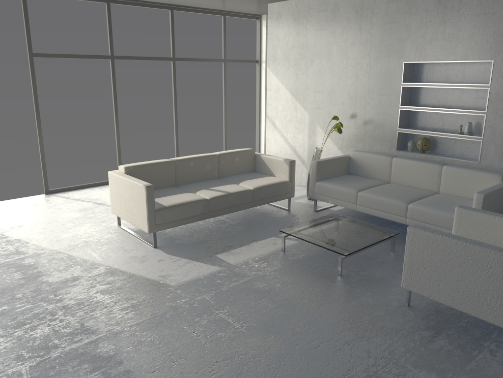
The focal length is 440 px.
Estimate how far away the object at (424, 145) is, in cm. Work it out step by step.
Endpoints: (417, 148), (430, 140)
Actual span ≈ 17.0 cm
Apparent span = sqrt((430 - 417)^2 + (148 - 140)^2) = 15 px
Depth = focal length * actual span / apparent span = 440 * 17.0 / 15 = 498.7 cm
